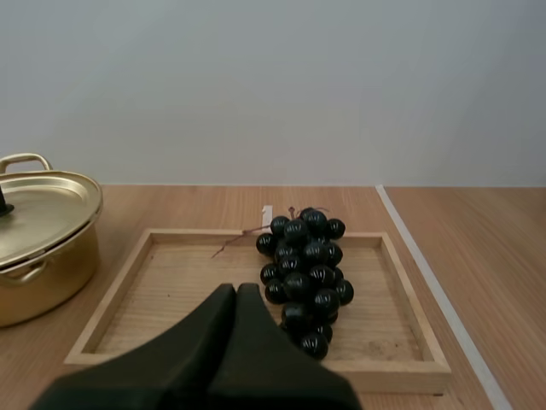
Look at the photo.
<question>The point at column 419, row 381 and the point at column 270, row 301: distance in inches?</question>
<answer>5 inches</answer>
<question>Find out if the wooden tray at pixel column 392, row 373 is farther than 11 inches from the camera</question>
<answer>no</answer>
<question>How far back from the lens is the point at column 245, row 121 in inches?</question>
<answer>17 inches</answer>
